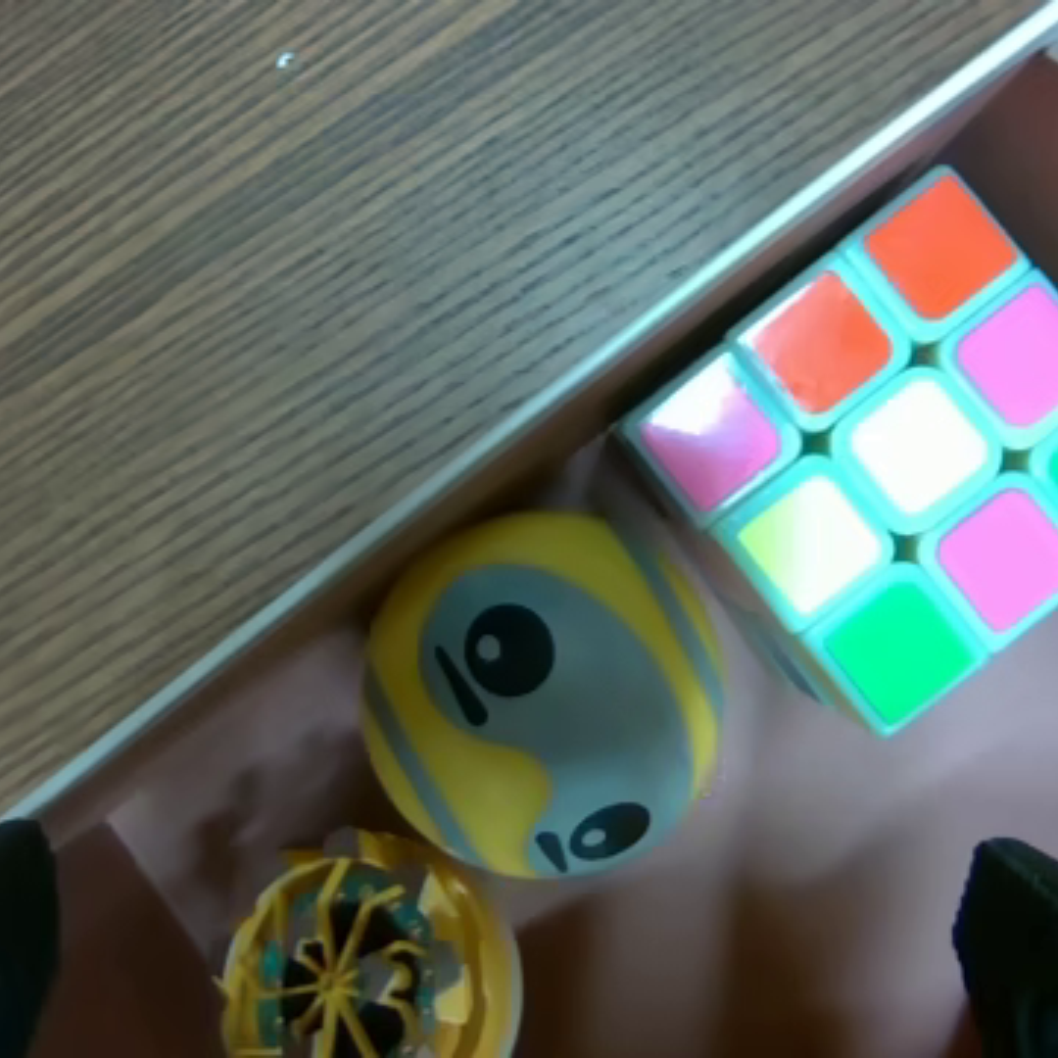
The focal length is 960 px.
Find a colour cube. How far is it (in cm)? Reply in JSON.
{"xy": [912, 451], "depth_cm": 12.7}
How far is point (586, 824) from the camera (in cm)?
13.2
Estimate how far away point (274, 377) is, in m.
0.191
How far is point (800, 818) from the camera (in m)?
0.184
